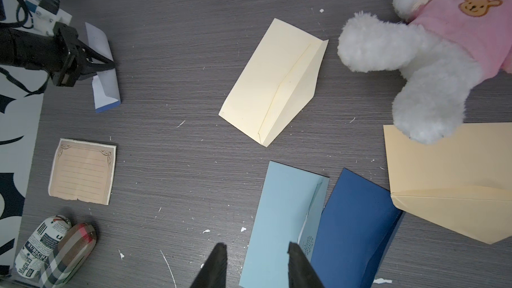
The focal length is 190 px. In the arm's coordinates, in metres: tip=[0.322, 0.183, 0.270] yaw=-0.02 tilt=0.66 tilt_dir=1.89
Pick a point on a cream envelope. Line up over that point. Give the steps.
Cream envelope: at (273, 90)
Going straight down, the gripper lands at: (296, 197)
Offset right in the image: about -0.041 m
Offset up in the image: about 0.189 m
Image right, in the arm's axes = (cos(yaw), sin(yaw)) = (cos(-0.02), sin(-0.02)) = (1.000, -0.020)
Image up, in the arm's axes = (-sin(yaw), cos(yaw)) = (0.020, 1.000)
Move = offset right * image right + offset up * image up = -0.041 * (1.000, -0.020) + 0.189 * (0.020, 1.000) = (-0.037, 0.190) m
Target = tip + move = (0.322, 0.183) + (-0.037, 0.190) = (0.285, 0.373) m
Distance to move = sqrt((-0.037)^2 + 0.190^2) = 0.194 m
Already lined up (within 0.02 m)? 0.194 >= 0.02, so no
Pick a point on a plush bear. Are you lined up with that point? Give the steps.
Plush bear: at (470, 32)
Going straight down, the gripper lands at: (296, 197)
Offset right in the image: about 0.223 m
Offset up in the image: about 0.202 m
Image right, in the arm's axes = (cos(yaw), sin(yaw)) = (cos(-0.02), sin(-0.02)) = (1.000, -0.020)
Image up, in the arm's axes = (-sin(yaw), cos(yaw)) = (0.020, 1.000)
Move = offset right * image right + offset up * image up = 0.223 * (1.000, -0.020) + 0.202 * (0.020, 1.000) = (0.227, 0.198) m
Target = tip + move = (0.322, 0.183) + (0.227, 0.198) = (0.549, 0.381) m
Distance to move = sqrt(0.227^2 + 0.198^2) = 0.301 m
Lined up (within 0.02 m)? 0.301 >= 0.02, so no
